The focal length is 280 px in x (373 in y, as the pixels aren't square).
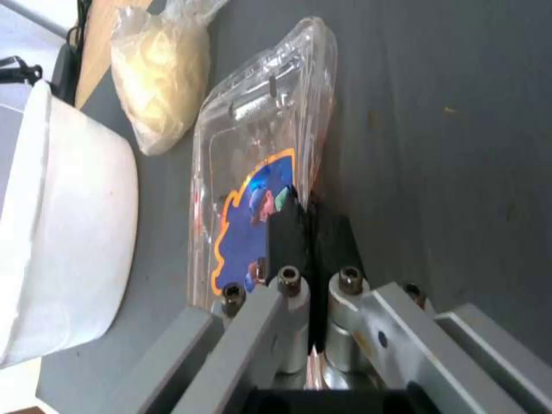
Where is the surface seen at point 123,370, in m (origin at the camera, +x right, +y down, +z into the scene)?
(-0.145, 0.115, 0.263)

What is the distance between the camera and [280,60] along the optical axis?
0.164 metres

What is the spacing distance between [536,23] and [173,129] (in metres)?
0.219

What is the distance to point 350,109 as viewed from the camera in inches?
5.71

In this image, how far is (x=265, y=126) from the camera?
0.164 meters

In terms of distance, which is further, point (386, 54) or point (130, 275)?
point (130, 275)

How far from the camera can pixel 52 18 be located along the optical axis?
757 millimetres

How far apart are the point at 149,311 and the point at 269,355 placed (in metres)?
0.208

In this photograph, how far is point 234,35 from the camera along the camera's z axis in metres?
0.214

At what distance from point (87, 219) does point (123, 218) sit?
3.4cm

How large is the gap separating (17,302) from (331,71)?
259 millimetres

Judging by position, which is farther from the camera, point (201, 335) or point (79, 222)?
point (79, 222)

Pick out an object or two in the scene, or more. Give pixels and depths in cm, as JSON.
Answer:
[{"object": "bowl", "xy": [64, 230], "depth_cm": 23.6}]

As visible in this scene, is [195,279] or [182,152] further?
[182,152]

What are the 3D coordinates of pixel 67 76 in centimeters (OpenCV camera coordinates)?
(-47.0, -21.9, 62.3)

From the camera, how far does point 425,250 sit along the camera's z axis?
11.5 cm

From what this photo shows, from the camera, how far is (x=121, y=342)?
27.2 cm

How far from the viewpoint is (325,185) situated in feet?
0.490
